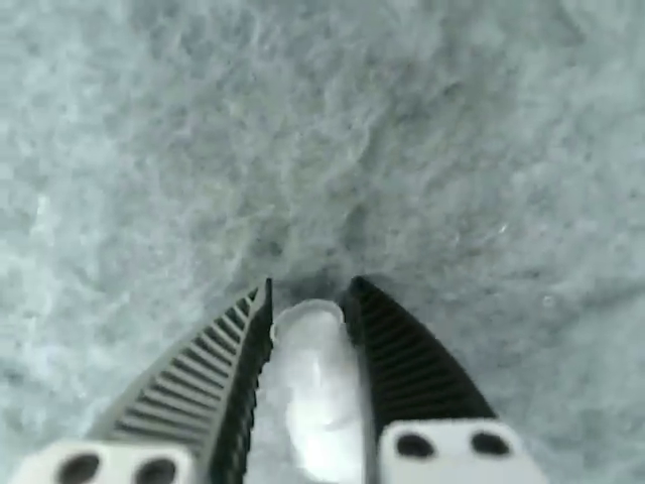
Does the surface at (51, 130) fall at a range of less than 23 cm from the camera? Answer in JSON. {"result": true}
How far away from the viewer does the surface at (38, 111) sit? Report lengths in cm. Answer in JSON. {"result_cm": 10.3}
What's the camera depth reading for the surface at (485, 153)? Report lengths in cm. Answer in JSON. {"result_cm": 10.6}
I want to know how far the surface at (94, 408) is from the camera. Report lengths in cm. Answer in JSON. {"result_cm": 13.2}
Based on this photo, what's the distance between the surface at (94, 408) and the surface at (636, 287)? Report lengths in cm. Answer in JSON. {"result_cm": 15.2}
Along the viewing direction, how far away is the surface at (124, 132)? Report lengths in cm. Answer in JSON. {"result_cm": 10.5}
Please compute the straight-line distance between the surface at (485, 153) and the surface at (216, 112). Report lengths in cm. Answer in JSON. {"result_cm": 6.3}
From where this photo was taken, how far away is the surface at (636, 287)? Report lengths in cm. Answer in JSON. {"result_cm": 11.8}
